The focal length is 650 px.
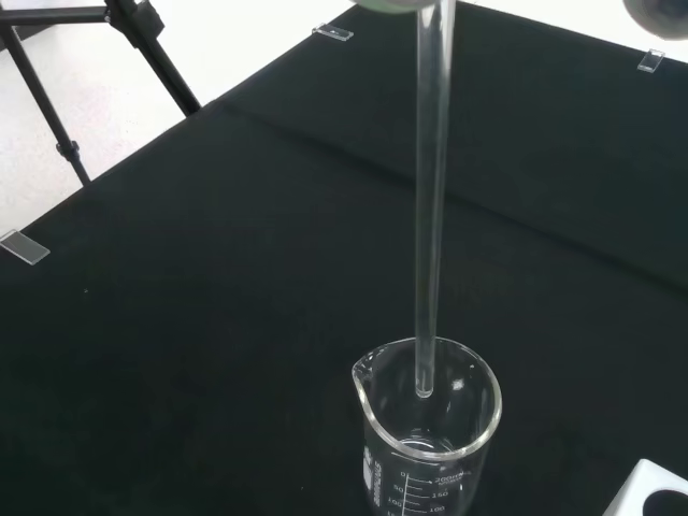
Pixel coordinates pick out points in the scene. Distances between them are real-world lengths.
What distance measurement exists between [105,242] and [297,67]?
1.037 ft

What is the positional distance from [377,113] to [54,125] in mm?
734

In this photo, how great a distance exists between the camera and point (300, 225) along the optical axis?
0.548 meters

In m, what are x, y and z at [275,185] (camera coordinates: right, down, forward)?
(-0.064, -0.066, 0.587)

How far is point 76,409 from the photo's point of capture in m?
0.425

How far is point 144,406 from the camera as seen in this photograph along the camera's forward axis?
1.395ft

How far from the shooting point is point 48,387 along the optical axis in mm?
436

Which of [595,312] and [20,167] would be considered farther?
[20,167]

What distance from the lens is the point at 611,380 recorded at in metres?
0.438

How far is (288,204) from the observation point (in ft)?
1.861

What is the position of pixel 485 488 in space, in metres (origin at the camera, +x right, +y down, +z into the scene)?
(0.081, 0.134, 0.386)

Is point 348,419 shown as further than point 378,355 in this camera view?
Yes

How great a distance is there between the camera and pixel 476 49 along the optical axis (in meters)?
0.758

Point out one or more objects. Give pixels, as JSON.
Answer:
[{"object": "beaker", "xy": [430, 430]}, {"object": "glass rod", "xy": [432, 214]}]

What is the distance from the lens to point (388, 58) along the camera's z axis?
747 mm

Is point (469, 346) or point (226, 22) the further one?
point (226, 22)

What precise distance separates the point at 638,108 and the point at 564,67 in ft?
0.325

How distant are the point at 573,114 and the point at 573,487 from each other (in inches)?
15.96
